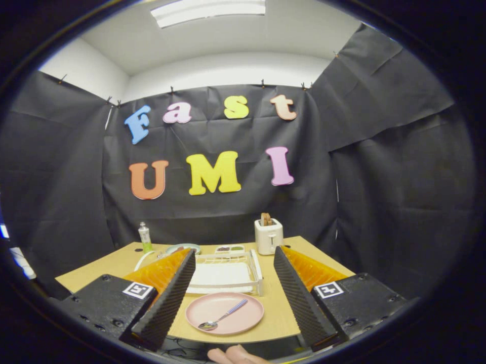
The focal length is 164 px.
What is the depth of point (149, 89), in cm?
130.6
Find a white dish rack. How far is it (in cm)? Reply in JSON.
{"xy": [227, 275], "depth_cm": 52.9}
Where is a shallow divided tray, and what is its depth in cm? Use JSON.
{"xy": [230, 249], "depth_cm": 83.5}
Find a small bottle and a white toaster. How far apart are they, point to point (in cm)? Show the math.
Small bottle: at (144, 236), depth ≈ 75.4 cm
White toaster: at (268, 235), depth ≈ 72.8 cm
Offset across the image ≈ 65.8 cm
Depth offset = 75.4 − 72.8 = 2.6 cm
Straight-line distance = √(offset across the image² + depth offset²) = √(65.8² + 2.6²) = 65.9 cm
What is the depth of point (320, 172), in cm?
111.4
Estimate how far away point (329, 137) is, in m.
1.08
